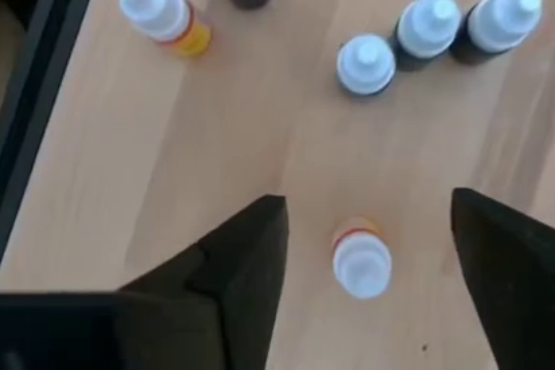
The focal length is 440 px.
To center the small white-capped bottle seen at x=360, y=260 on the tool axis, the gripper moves 2 mm to the left and 23 mm down.
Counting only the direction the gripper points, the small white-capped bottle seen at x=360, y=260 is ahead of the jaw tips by 8 mm.
